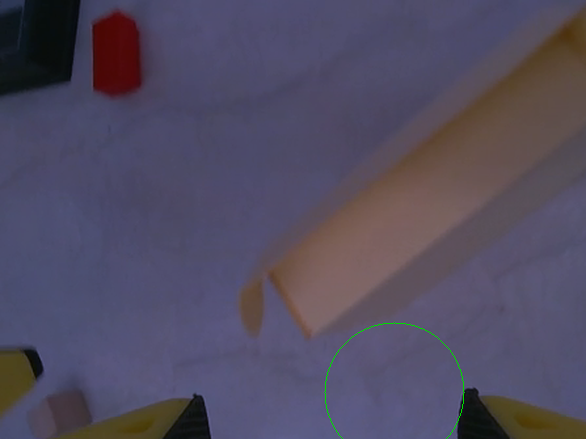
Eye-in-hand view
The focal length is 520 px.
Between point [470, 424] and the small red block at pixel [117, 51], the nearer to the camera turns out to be point [470, 424].
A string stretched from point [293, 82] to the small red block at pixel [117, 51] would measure 16.1cm.
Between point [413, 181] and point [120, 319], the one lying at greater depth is point [120, 319].
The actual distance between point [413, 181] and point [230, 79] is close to 23.2cm.
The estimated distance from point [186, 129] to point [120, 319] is 15.8cm.
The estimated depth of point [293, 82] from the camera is 35.9cm.
